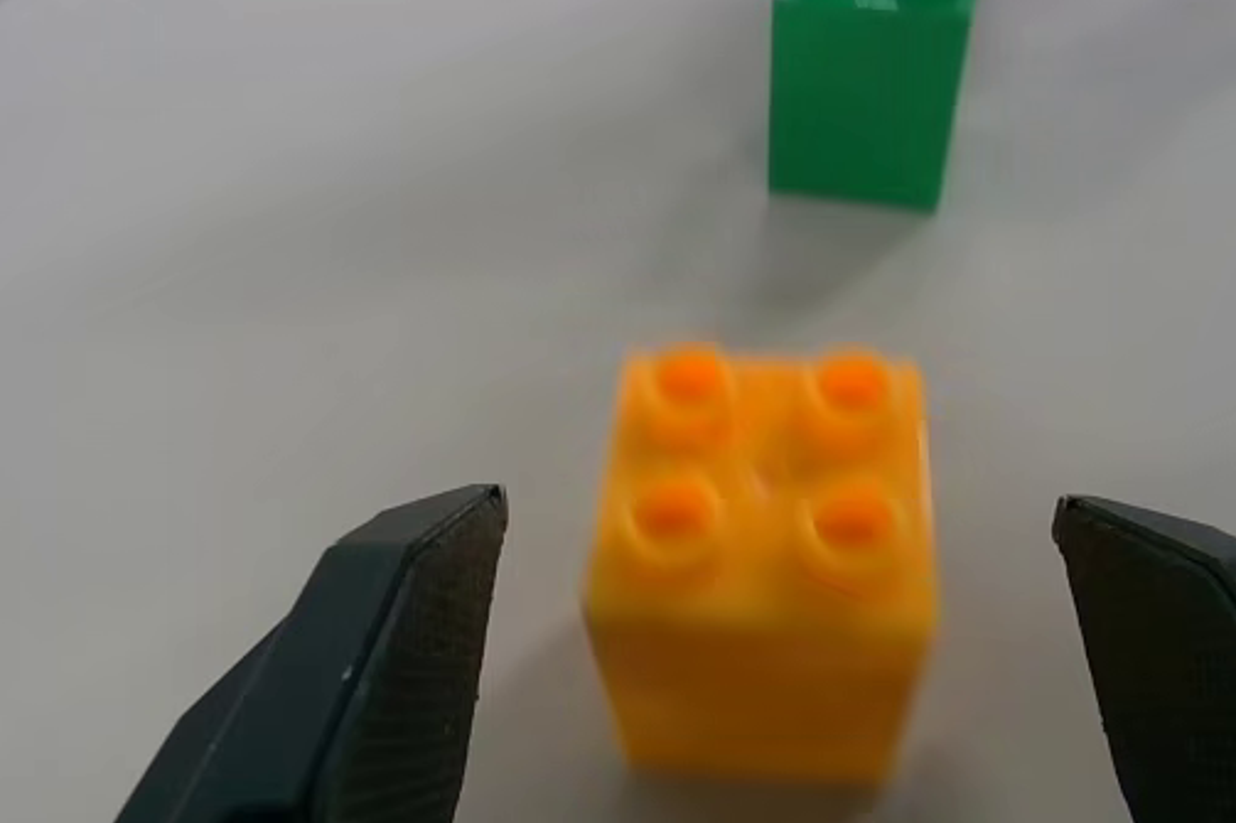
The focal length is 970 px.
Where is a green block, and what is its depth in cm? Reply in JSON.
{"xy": [873, 47], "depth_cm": 14.8}
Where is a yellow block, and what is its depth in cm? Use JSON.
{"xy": [762, 563], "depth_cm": 8.5}
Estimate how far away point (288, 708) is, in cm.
6.2
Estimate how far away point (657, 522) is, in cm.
8.6
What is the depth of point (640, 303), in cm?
15.6
